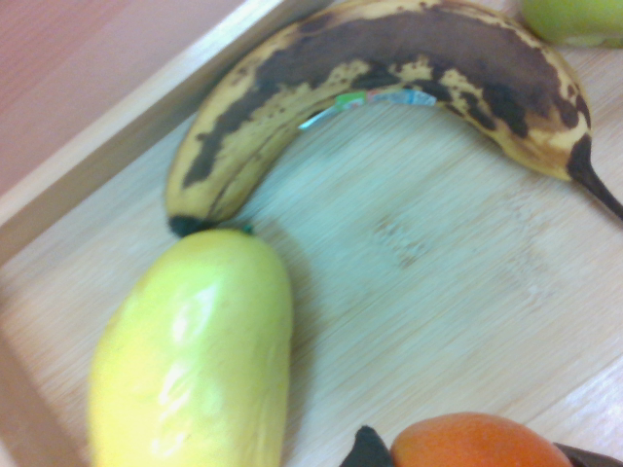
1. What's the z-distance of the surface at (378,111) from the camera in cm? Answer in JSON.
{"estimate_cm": 21.5}
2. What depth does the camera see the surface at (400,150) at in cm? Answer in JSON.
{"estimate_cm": 21.4}
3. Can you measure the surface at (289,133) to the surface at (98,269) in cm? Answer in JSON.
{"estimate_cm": 8.8}
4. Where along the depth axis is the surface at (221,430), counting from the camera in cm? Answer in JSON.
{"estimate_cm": 16.8}
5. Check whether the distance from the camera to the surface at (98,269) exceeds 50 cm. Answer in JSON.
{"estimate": false}
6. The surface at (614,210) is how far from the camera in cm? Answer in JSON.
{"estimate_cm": 20.1}
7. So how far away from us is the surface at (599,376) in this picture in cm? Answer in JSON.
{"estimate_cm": 20.7}
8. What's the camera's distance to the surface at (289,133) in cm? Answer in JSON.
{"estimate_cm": 19.8}
